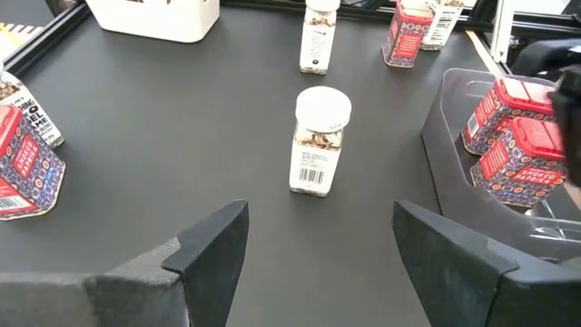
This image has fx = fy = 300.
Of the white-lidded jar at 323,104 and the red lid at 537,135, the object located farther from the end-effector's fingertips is the red lid.
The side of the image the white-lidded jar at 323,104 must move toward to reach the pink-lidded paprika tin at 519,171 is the right.
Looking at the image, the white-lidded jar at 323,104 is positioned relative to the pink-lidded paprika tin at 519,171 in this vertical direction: up.
